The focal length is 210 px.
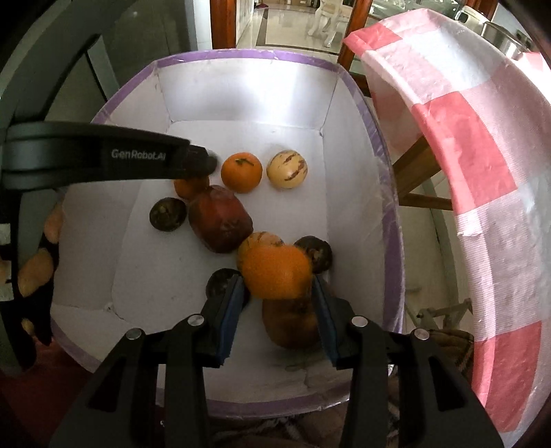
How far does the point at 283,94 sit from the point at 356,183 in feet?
0.543

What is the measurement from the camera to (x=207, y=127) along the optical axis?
0.271 metres

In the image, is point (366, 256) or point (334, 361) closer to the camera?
point (334, 361)

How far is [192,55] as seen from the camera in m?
0.179

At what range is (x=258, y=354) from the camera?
0.168 meters

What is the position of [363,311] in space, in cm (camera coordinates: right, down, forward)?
(5.7, 5.4, 12.3)

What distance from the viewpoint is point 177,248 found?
20.5 cm

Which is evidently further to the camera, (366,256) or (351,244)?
(351,244)

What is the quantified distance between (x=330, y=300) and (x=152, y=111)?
29.5 centimetres

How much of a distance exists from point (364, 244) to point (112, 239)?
0.249m

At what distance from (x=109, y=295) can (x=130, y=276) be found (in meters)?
0.039

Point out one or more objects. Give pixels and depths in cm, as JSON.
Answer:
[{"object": "blurred orange", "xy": [276, 272], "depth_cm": 10.3}]

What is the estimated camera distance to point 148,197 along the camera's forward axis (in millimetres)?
223

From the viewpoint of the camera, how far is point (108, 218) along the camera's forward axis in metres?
0.177

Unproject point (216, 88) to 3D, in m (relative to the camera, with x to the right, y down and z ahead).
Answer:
(-0.079, -0.187, 0.230)

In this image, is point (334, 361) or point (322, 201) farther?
point (322, 201)

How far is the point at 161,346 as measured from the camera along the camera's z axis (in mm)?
64

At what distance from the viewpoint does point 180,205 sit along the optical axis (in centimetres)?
20.5
